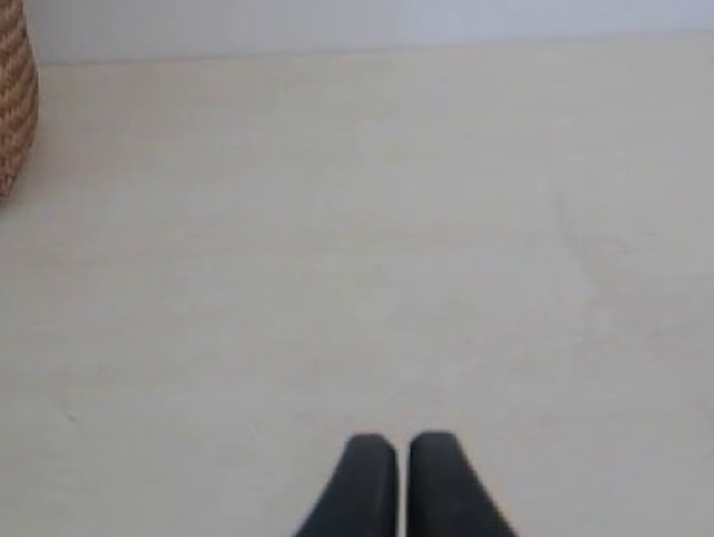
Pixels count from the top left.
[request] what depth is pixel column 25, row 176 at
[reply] The depth is 53.9 centimetres.
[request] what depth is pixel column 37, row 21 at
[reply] The depth is 64.5 centimetres.
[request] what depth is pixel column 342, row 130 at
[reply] The depth is 56.2 centimetres.
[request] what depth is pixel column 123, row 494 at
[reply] The depth is 35.0 centimetres.
